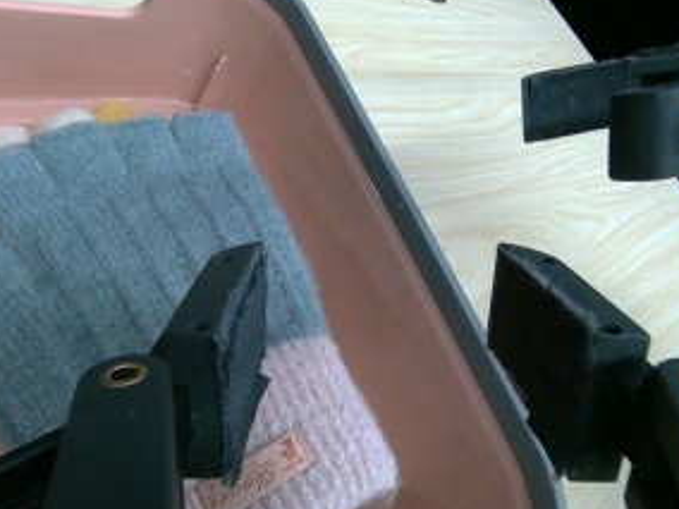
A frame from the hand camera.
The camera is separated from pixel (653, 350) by 40.4 cm.
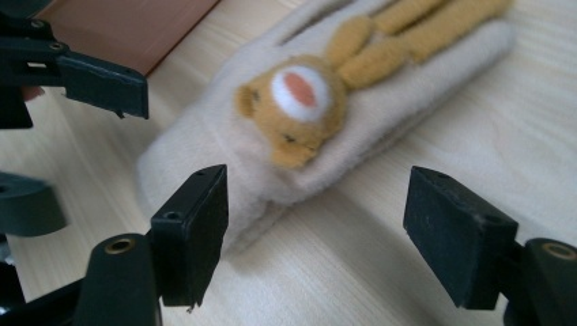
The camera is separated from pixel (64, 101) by 26.6 cm.
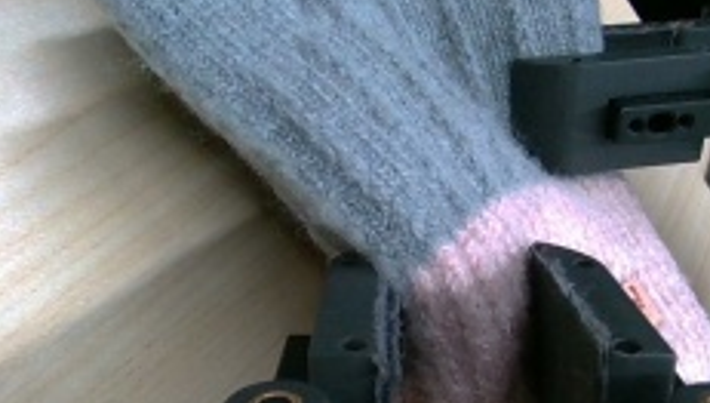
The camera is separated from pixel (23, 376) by 9.6 cm.
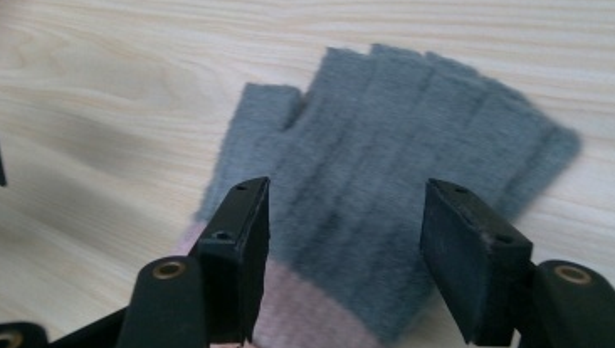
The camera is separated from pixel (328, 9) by 19.6 cm.
